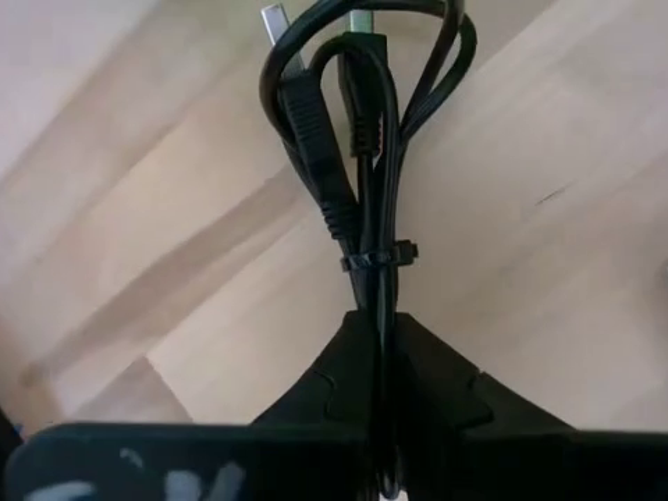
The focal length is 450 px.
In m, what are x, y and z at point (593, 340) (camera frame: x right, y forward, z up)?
(0.070, 0.121, -0.024)

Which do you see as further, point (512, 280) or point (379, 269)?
point (512, 280)

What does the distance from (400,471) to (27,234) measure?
134mm

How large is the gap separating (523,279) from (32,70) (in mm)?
161

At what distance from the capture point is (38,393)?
144 mm

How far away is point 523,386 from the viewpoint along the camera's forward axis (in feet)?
0.406

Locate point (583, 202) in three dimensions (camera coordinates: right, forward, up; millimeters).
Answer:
(66, 120, 13)

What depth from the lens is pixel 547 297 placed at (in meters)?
0.122

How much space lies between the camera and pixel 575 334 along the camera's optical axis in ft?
0.399

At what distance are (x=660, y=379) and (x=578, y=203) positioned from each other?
0.167 ft

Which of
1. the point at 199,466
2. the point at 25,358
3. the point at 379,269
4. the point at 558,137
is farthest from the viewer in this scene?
the point at 25,358

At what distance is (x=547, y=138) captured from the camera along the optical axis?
4.76 inches

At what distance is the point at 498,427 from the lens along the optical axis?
5.6 centimetres

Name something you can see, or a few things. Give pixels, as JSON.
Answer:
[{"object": "bundled black cable", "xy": [354, 125]}]

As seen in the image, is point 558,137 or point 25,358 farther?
point 25,358

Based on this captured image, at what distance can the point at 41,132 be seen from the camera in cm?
14.0

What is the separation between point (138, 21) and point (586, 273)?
148 millimetres

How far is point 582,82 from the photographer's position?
119 millimetres
